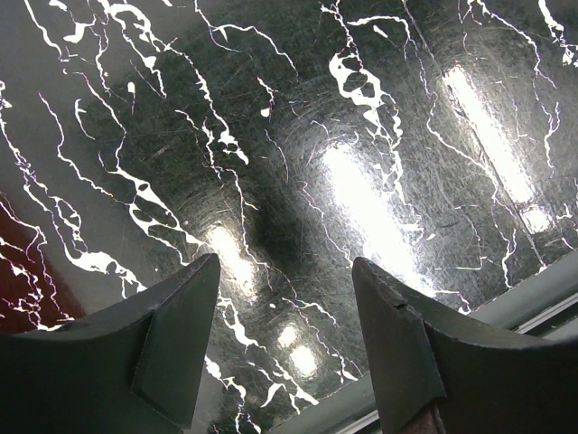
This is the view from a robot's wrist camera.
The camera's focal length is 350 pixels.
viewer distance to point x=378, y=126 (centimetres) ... 24
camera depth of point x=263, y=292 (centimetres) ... 25
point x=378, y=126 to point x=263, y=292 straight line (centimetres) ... 14
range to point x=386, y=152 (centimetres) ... 24
